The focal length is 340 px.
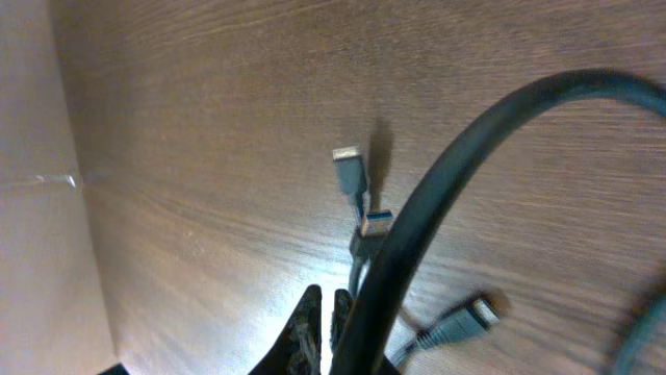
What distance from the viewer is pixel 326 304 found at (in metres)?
0.230

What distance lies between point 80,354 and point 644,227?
890mm

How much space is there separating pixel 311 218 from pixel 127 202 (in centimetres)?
37.4

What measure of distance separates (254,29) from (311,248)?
15.6cm

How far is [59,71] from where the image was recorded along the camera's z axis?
59.5 cm

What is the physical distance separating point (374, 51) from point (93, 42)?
472 millimetres

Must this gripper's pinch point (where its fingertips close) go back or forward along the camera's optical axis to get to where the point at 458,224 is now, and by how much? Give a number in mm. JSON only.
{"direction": "forward", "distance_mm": 64}

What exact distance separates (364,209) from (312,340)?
0.132 metres

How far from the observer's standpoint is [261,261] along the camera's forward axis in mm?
275

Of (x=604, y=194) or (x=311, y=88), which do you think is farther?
(x=311, y=88)

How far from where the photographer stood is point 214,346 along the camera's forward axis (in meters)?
0.367

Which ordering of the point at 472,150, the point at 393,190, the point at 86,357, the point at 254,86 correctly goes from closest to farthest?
the point at 472,150 → the point at 393,190 → the point at 254,86 → the point at 86,357

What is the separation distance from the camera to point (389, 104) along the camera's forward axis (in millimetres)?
172

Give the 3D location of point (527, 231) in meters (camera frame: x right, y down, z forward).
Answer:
(0.082, 0.019, 0.139)

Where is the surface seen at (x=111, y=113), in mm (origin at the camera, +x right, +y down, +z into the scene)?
(-300, -100, 460)

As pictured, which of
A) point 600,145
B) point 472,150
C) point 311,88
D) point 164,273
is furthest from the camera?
point 164,273

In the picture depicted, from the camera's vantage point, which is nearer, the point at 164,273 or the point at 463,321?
the point at 463,321

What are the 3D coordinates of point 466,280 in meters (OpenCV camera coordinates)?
(0.065, 0.045, 0.160)

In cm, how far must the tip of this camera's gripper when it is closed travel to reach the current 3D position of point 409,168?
9.6

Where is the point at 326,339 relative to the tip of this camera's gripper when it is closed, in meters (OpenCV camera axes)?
(-0.003, 0.071, 0.137)

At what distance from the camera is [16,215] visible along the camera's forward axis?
1.879 ft

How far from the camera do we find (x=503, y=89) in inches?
5.37

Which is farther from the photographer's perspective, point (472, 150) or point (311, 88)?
point (311, 88)

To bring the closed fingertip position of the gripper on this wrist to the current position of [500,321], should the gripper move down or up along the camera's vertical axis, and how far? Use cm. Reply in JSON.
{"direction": "down", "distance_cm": 2.7}

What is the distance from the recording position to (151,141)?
38.4 centimetres

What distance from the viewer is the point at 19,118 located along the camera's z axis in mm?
563

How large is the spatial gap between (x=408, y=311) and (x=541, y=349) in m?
0.064
